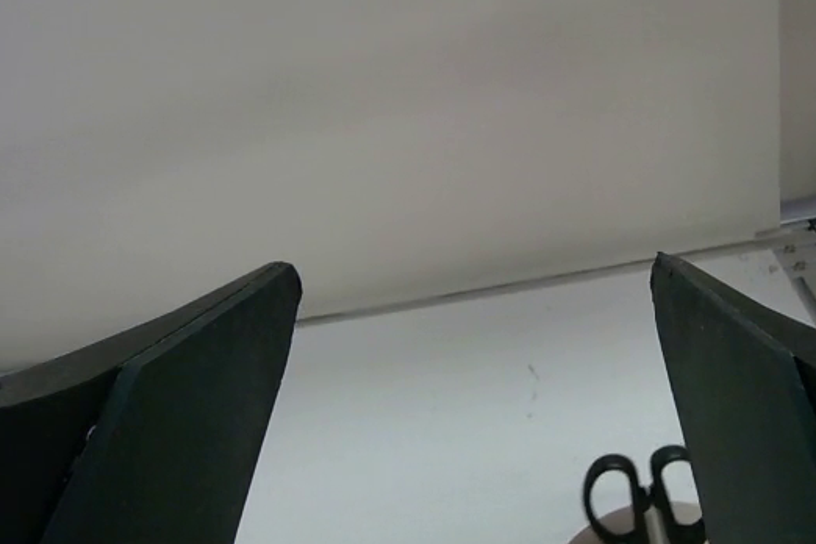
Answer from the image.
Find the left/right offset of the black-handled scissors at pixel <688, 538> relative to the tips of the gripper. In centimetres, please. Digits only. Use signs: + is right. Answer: +10.0
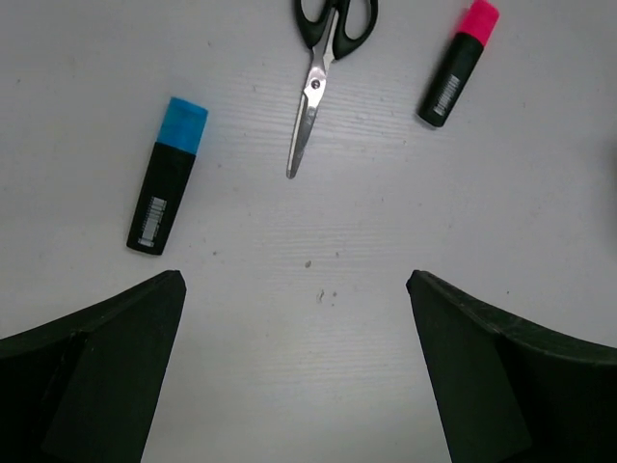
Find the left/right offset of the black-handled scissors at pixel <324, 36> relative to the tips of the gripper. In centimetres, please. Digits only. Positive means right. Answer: +1.6
